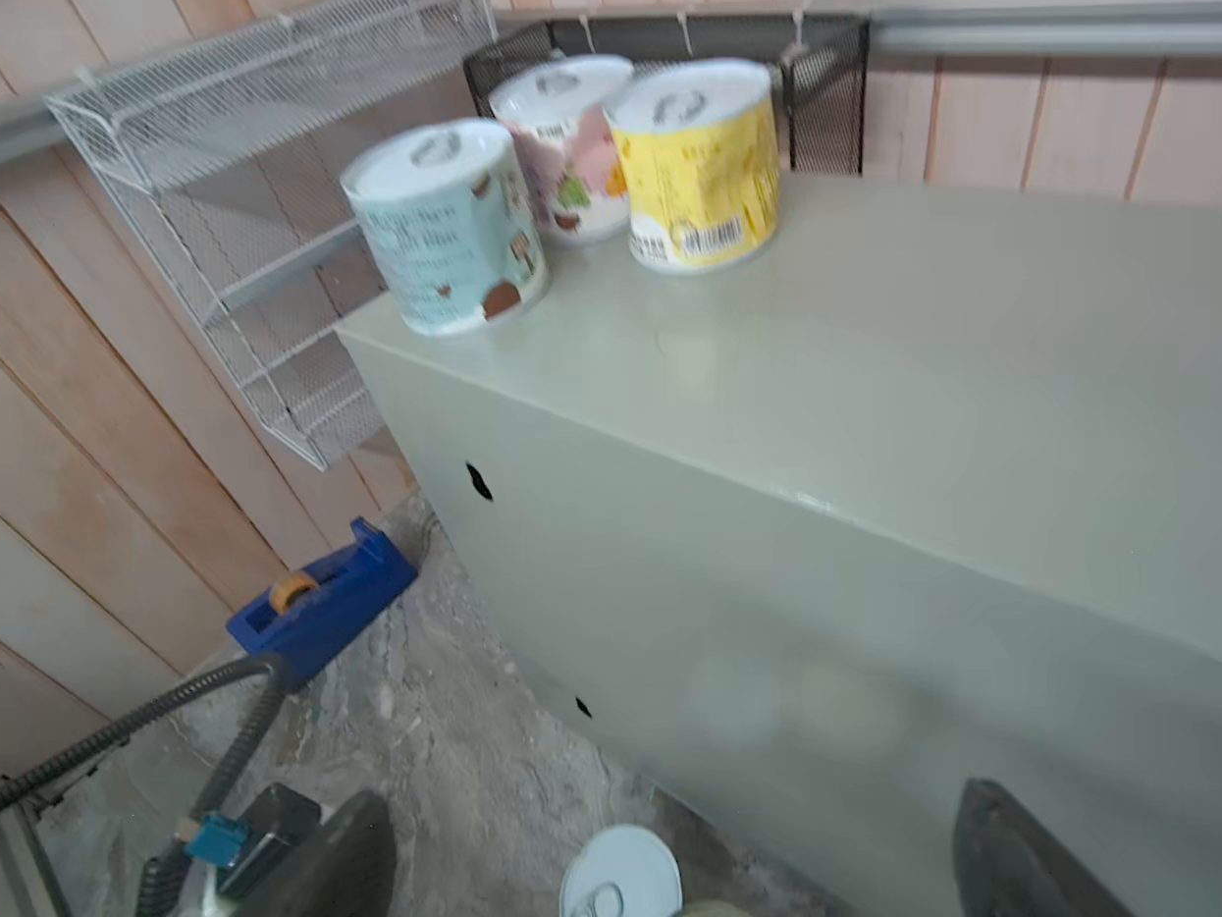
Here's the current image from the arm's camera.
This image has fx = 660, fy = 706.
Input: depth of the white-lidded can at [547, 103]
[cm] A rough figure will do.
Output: 32 centimetres.
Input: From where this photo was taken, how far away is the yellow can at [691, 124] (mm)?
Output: 267 millimetres.
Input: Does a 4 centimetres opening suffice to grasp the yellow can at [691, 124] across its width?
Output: No.
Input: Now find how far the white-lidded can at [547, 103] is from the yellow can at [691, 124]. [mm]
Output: 94 millimetres.
